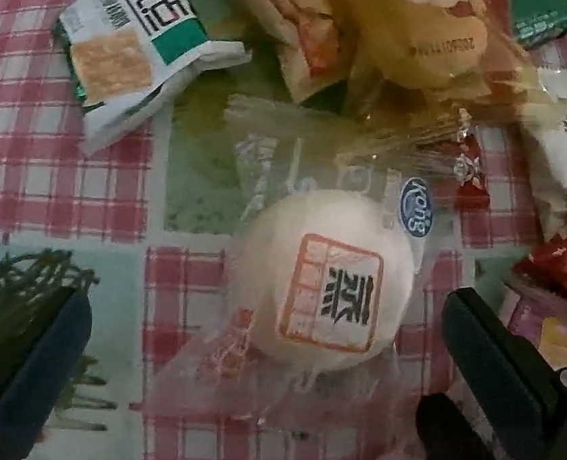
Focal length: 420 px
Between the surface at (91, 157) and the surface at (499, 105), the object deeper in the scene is the surface at (91, 157).
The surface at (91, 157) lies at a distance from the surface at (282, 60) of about 3.3 inches.
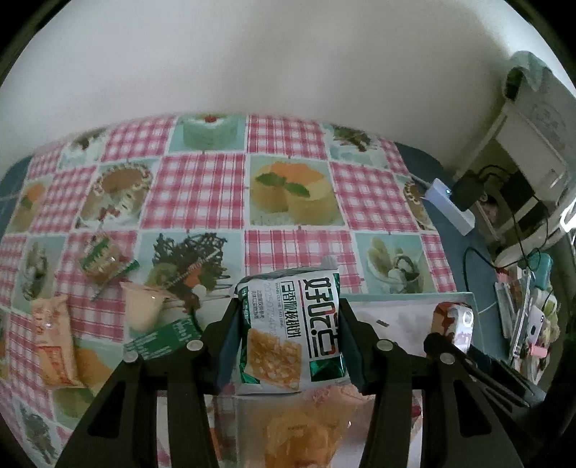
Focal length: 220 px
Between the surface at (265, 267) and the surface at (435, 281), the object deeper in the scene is the surface at (435, 281).
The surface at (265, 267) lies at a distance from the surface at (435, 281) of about 9.1 inches.
